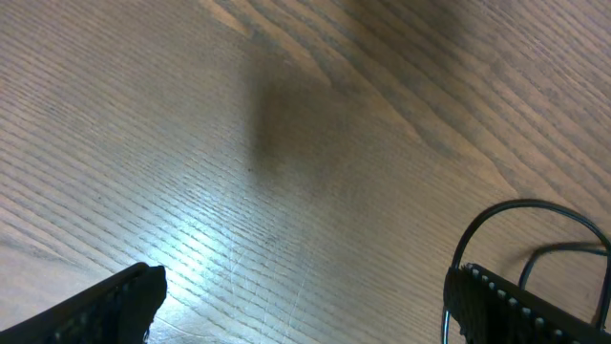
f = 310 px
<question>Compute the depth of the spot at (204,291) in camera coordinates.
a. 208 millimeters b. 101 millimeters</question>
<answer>a</answer>
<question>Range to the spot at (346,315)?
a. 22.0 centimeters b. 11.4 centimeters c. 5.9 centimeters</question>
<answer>a</answer>
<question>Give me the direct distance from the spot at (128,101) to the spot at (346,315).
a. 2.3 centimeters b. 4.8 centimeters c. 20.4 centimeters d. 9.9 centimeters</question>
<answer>c</answer>
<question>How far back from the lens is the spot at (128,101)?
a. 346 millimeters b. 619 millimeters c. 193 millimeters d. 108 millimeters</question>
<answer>c</answer>
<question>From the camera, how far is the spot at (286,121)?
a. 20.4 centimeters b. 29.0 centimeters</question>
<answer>a</answer>
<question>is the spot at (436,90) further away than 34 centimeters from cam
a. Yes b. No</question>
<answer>b</answer>
